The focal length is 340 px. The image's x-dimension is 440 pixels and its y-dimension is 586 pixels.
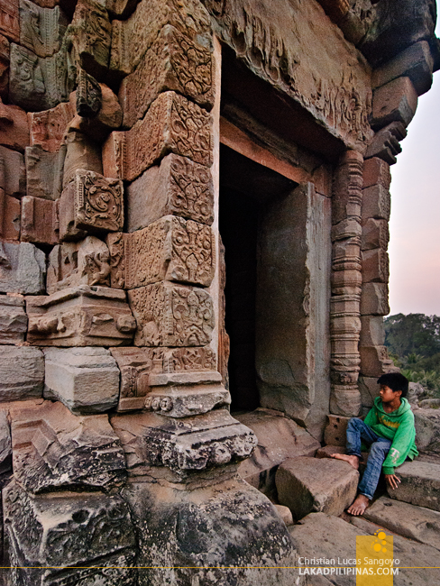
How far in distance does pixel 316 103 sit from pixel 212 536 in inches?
141

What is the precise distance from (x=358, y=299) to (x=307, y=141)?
1.88 meters

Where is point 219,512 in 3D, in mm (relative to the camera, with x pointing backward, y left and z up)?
(-1557, 2, -1016)

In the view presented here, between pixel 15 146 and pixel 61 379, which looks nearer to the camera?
pixel 61 379

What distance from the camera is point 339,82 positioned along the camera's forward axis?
362 cm

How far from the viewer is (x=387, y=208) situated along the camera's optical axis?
4.08 meters

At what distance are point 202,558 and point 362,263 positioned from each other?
3.52m

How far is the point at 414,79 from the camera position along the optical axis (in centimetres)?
395

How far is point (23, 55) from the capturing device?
2541 millimetres

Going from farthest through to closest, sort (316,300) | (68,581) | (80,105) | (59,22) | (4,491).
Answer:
1. (316,300)
2. (59,22)
3. (80,105)
4. (4,491)
5. (68,581)

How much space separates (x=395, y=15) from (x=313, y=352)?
3734 mm

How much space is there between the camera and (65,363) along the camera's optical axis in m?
1.92

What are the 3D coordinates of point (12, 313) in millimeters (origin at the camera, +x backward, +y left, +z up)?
(-2252, 1391, -136)

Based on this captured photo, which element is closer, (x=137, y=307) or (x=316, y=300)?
(x=137, y=307)

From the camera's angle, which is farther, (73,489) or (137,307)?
(137,307)

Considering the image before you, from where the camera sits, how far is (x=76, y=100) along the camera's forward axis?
2211 mm

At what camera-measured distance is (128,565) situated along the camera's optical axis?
59.0 inches

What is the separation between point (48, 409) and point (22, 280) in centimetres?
93

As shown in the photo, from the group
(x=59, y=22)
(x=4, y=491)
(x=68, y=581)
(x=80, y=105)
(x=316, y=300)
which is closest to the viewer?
(x=68, y=581)

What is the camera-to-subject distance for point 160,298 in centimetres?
191

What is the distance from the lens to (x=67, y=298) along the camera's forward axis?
6.90 feet

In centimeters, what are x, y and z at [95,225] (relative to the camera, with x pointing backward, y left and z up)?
(-210, 78, 42)

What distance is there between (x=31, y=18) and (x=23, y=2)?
111 mm
